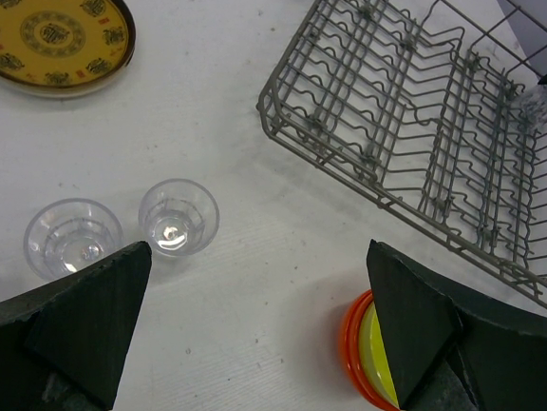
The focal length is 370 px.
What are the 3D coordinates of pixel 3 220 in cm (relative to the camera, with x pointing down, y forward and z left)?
(1.2, 31.1, 22.8)

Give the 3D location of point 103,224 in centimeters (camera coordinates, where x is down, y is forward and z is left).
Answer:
(1.7, 33.4, 15.3)

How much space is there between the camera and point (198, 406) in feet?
1.055

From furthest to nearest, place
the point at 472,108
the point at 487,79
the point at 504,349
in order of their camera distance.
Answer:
the point at 487,79
the point at 472,108
the point at 504,349

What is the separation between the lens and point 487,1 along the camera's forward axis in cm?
71.0

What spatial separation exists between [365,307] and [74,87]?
13.28 inches

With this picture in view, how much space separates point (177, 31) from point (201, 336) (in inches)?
13.33

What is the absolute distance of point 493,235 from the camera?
0.504m

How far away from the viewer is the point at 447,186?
0.508 m

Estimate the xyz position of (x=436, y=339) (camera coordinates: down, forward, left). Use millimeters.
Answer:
(32, 88, -39)

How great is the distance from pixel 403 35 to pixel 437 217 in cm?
29.6

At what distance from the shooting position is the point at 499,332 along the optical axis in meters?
0.065

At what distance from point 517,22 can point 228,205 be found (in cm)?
74.9

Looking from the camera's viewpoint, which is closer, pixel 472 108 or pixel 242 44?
pixel 242 44

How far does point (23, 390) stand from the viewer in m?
0.073

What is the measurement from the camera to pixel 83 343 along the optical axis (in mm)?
96

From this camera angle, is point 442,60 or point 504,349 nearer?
point 504,349

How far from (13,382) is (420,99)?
1.897ft

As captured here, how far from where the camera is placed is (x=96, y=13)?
38.3 cm

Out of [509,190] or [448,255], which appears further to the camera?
[509,190]

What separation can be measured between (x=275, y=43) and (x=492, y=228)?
0.391 metres

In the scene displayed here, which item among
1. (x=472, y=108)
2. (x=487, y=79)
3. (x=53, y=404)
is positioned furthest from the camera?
(x=487, y=79)

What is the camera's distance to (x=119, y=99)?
380 millimetres
